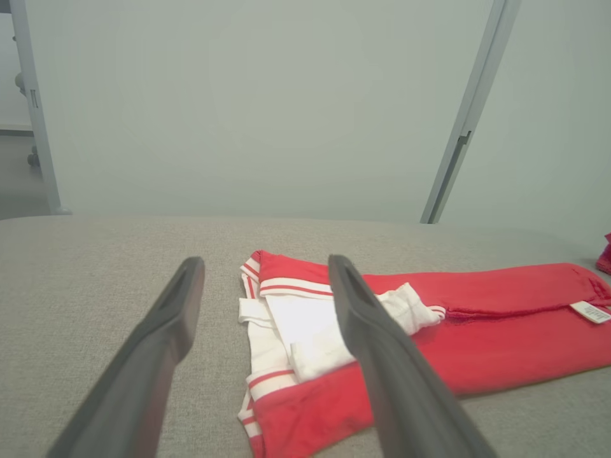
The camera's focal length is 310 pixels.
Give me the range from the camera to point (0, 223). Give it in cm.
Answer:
About 37.6 centimetres
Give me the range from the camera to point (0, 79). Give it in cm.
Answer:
About 203.6 centimetres
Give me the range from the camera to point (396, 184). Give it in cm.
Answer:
About 90.3 centimetres
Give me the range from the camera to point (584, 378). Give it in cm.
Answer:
About 28.6 centimetres
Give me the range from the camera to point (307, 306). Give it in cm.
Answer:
About 27.2 centimetres
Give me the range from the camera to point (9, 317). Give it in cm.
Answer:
About 23.0 centimetres
